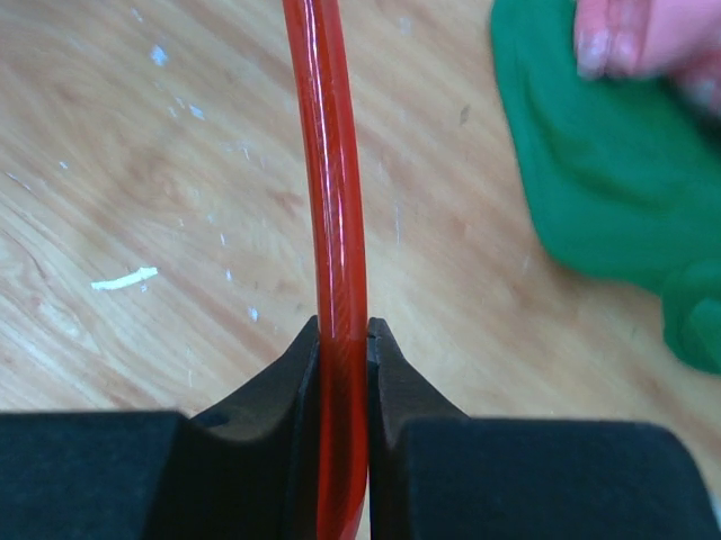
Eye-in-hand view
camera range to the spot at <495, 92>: 33.2 centimetres.
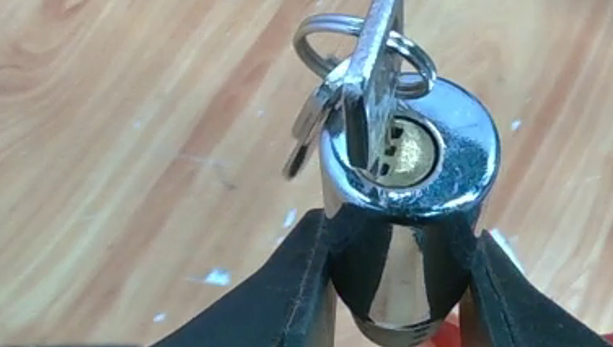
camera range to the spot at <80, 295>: 31.7 centimetres.
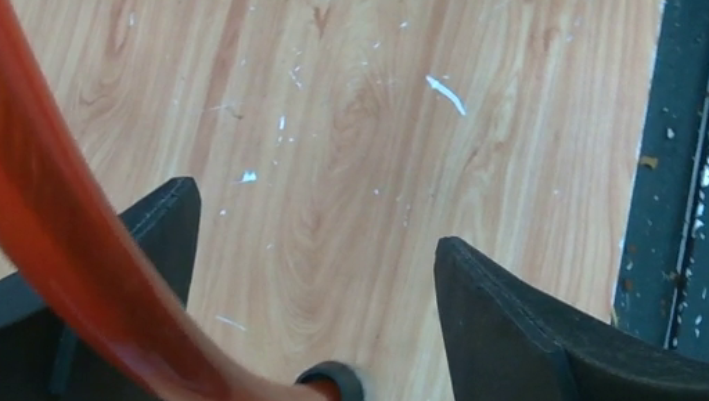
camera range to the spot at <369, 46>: 38.4 centimetres.
